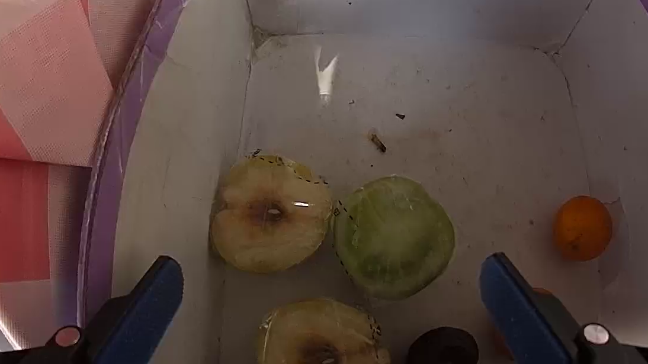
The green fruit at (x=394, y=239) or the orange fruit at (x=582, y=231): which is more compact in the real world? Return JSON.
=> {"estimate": "orange fruit"}
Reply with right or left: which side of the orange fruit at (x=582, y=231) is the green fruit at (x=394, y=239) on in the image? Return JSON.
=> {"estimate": "left"}
